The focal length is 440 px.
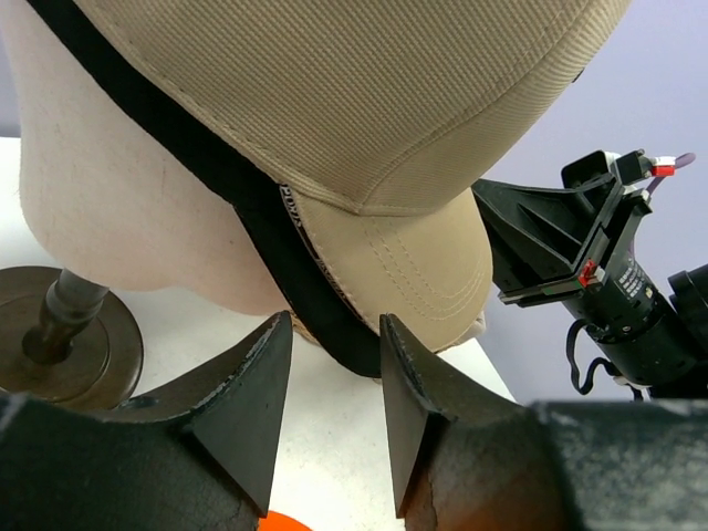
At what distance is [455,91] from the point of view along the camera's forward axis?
0.100 m

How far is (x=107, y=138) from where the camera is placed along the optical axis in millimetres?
134

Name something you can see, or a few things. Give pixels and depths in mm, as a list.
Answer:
- beige cap (216,166): 112 mm

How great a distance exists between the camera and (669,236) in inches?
27.96

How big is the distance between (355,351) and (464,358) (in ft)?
2.241

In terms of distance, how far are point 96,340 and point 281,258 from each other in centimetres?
31.5

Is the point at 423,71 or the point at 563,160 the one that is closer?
the point at 423,71

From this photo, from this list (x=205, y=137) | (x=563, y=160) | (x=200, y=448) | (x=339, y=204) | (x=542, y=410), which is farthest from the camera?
(x=563, y=160)

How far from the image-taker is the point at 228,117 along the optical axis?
9.7 cm

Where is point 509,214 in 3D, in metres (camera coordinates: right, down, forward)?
(0.101, -0.036, 0.278)

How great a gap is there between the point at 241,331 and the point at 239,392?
442 millimetres

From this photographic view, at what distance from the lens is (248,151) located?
4.01 inches

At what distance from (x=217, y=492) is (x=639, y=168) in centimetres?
37.6

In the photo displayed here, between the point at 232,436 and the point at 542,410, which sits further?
the point at 232,436

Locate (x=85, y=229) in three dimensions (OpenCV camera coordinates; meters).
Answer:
(-0.109, -0.017, 0.176)

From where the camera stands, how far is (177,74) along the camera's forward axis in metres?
0.090

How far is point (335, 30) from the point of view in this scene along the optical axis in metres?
0.088

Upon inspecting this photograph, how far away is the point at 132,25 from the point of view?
0.275 feet
